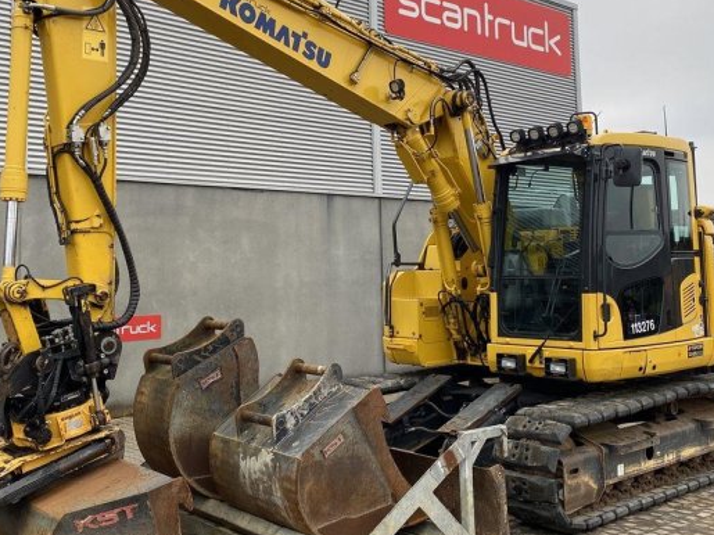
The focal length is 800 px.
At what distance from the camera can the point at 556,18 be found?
54.6 ft

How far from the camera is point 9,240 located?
4.29 m

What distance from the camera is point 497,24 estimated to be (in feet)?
50.5

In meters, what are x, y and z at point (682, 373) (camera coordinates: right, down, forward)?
(2.90, 0.93, 7.32)

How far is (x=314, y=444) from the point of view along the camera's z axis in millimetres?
4446

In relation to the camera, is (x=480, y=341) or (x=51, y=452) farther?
(x=480, y=341)

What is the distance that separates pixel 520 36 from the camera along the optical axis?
622 inches

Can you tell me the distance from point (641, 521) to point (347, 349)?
24.0 feet

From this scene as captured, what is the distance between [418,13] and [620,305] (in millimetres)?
9402

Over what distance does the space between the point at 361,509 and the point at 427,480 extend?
419 millimetres

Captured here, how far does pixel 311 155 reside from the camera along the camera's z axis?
500 inches

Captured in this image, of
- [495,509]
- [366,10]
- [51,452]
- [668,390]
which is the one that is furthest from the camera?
[366,10]

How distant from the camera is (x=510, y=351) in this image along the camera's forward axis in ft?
20.9

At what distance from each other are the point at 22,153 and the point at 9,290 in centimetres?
80

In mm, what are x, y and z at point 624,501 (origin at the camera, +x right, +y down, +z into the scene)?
(1993, 1735, 6181)

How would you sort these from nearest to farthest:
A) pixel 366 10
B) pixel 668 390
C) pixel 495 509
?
1. pixel 495 509
2. pixel 668 390
3. pixel 366 10

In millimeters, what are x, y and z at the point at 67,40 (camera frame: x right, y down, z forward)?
(-1674, -1309, 4496)

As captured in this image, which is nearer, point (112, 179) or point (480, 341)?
point (112, 179)

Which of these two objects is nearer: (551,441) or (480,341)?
(551,441)

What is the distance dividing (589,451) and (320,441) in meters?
2.36

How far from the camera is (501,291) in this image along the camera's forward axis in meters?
6.57

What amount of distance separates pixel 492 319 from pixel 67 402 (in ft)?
11.5

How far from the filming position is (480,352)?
6.92 meters
